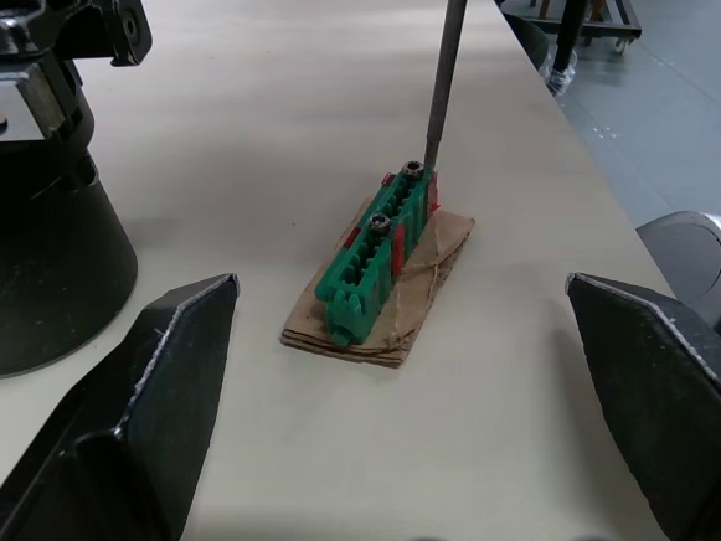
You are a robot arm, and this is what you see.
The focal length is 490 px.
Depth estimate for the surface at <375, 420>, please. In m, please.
about 0.093 metres

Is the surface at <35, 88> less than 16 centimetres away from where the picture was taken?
yes

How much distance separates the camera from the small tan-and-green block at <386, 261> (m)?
about 0.099 metres

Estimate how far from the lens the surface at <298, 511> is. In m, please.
about 0.082 metres

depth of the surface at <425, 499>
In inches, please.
about 3.3 inches

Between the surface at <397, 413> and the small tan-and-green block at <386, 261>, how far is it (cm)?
about 3.0 centimetres

